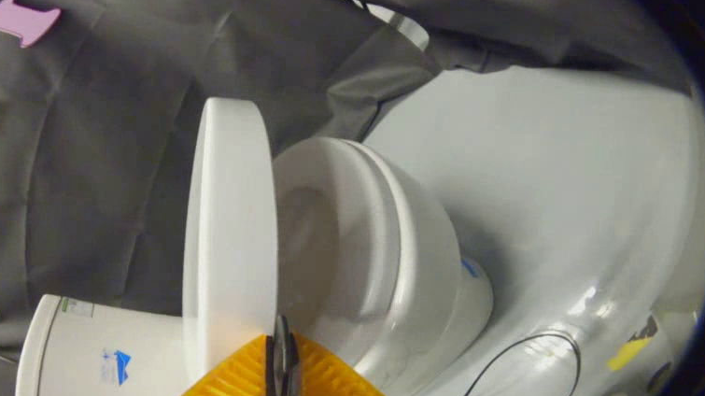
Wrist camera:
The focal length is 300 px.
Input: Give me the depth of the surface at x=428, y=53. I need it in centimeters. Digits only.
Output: 89.7
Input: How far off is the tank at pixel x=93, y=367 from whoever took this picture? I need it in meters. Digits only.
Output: 0.259
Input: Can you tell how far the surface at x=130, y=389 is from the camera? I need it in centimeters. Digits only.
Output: 26.9
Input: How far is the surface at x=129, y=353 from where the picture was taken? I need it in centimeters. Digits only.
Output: 33.7
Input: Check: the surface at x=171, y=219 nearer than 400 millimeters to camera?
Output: No
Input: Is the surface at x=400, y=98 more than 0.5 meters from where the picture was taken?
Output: Yes
